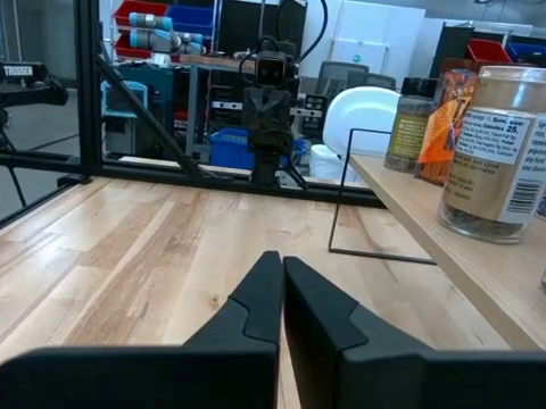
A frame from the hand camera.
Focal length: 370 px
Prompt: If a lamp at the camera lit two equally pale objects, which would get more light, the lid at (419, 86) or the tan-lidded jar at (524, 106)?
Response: the tan-lidded jar

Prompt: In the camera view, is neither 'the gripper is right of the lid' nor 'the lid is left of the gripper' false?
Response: no

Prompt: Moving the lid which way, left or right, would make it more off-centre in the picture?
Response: right

